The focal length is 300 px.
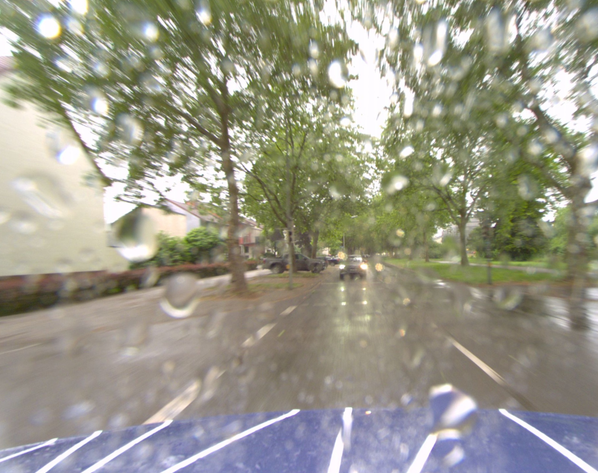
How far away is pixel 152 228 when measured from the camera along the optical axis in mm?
29291

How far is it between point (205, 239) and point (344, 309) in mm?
22307

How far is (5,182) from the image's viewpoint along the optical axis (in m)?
17.6

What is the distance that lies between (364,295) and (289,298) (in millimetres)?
3213

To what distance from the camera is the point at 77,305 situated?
13265 millimetres

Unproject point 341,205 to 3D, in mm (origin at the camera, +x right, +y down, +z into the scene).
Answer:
(4749, -3133, 31252)

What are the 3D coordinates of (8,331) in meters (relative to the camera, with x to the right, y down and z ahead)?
(-7.81, 2.66, 9.62)

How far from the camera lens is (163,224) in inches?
1222

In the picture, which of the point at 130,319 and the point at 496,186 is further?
the point at 496,186

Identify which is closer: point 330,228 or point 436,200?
point 436,200

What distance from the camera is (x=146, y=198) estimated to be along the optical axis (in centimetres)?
1491

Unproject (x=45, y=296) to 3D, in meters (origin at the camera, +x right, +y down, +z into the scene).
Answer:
(-8.55, 2.15, 11.97)

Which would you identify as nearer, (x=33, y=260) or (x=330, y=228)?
(x=33, y=260)

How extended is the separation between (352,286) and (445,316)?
9.10 meters

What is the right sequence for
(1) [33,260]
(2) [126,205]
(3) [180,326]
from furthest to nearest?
(1) [33,260], (2) [126,205], (3) [180,326]

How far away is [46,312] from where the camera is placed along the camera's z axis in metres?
12.1

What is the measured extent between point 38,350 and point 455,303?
1106 cm

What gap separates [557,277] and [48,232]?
27.9 metres

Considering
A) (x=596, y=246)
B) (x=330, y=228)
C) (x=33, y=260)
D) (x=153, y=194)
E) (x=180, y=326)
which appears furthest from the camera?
(x=330, y=228)

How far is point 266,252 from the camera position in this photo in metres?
49.6

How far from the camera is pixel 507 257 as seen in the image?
141 ft

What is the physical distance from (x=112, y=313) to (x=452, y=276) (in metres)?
17.8

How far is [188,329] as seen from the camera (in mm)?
8044
